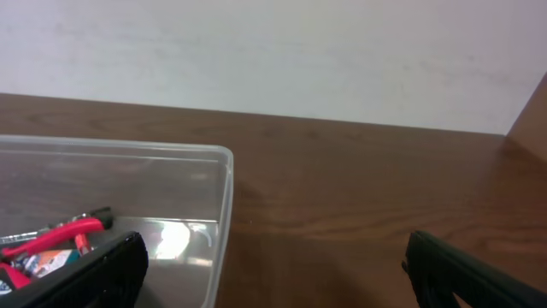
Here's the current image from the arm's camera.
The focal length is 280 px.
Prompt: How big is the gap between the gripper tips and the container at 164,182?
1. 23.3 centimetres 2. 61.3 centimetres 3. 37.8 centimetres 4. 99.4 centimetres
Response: 1. 23.3 centimetres

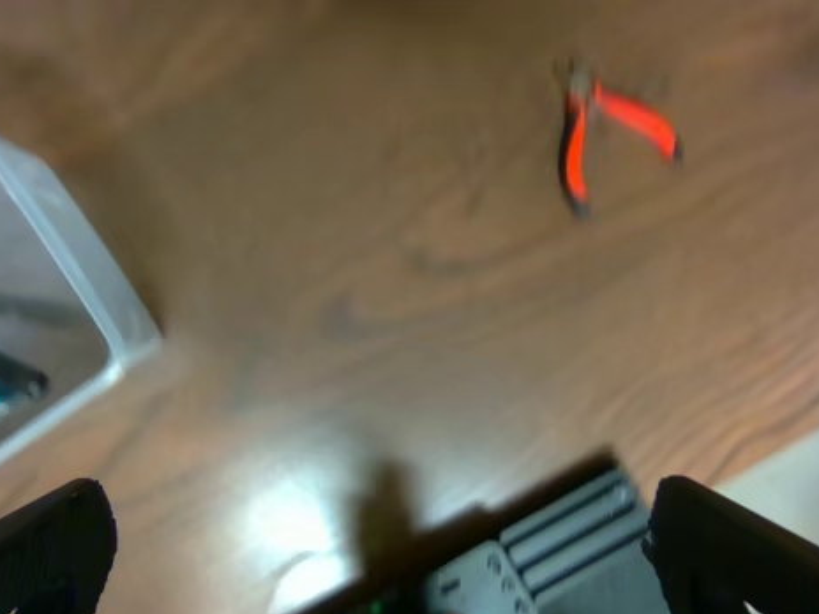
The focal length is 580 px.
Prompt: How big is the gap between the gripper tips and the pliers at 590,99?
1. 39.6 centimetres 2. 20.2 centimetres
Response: 1. 39.6 centimetres

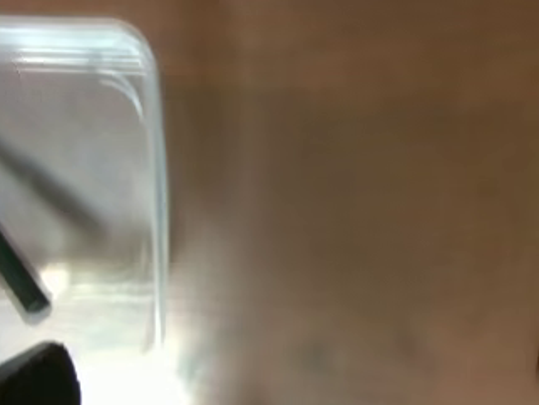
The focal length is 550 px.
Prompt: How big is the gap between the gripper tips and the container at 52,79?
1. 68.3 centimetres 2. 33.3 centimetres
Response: 2. 33.3 centimetres

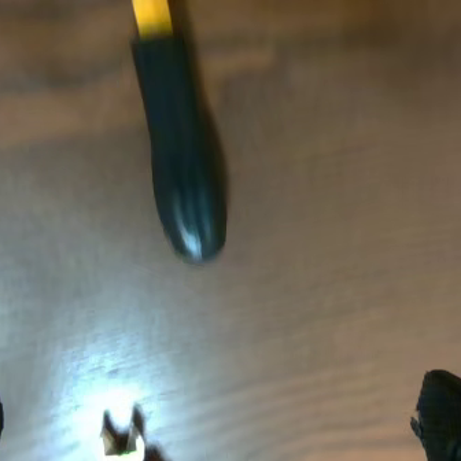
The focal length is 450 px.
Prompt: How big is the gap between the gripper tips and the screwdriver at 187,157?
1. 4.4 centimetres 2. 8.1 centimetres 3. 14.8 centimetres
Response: 2. 8.1 centimetres

